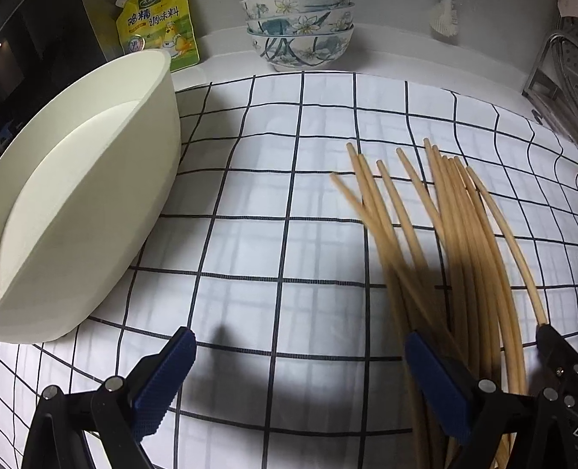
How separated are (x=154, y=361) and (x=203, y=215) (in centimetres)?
10.6

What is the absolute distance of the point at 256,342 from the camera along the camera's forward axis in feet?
0.406

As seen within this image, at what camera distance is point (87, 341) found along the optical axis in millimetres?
126

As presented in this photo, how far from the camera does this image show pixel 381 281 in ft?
0.442

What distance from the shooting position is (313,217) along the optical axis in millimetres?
158

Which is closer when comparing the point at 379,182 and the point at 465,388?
the point at 465,388

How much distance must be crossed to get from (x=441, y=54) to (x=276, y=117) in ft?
1.006

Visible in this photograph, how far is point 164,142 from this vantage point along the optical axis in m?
0.143

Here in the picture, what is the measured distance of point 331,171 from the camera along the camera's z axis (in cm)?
17.6

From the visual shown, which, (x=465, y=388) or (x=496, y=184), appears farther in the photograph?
(x=496, y=184)

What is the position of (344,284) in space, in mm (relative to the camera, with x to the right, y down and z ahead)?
(30, 26, 136)

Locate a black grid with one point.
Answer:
[259,183]

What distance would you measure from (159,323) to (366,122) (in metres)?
0.214

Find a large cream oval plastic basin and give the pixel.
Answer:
(75,209)

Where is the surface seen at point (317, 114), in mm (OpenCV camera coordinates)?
(23, -103, 207)

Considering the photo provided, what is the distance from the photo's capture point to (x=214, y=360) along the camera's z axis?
120mm

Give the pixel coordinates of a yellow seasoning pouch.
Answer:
[159,21]

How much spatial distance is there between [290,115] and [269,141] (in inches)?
1.41

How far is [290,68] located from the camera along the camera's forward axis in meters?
0.246

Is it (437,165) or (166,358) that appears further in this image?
(437,165)
